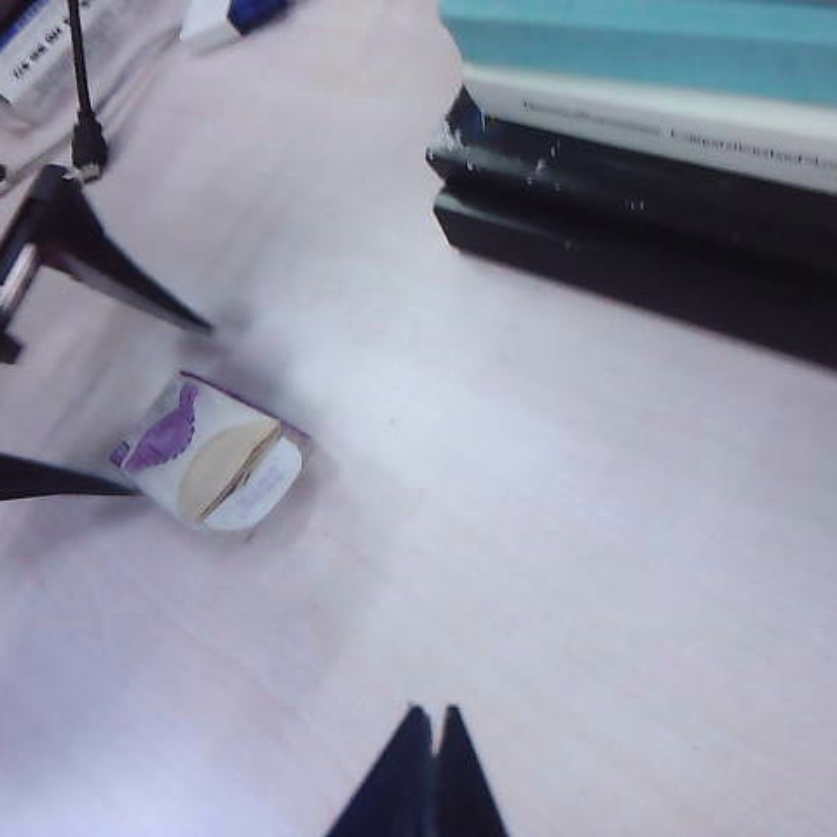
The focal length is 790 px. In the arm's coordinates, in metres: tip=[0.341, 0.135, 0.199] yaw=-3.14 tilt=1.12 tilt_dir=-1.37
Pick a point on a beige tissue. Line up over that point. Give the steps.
Beige tissue: pixel (238, 468)
Where the gripper would land: (699, 822)
Error right in the image ≈ -0.166 m
Error up in the image ≈ 0.123 m
Image right, in the arm's axes = (cos(yaw), sin(yaw)) = (cos(-3.14), sin(-3.14)) = (-1.000, -0.002)
Image up, in the arm's axes = (-sin(yaw), cos(yaw)) = (0.002, -1.000)
Move = error right × image right + error up × image up = -0.166 × (-1.000, -0.002) + 0.123 × (0.002, -1.000) = (0.166, -0.123) m
Goal = tip + move = (0.341, 0.135) + (0.166, -0.123) = (0.507, 0.012) m
Distance to move = √(0.166² + (-0.123)²) = 0.207 m
Lined up to begin with (within 0.02 m)? 0.207 ≥ 0.02, so no
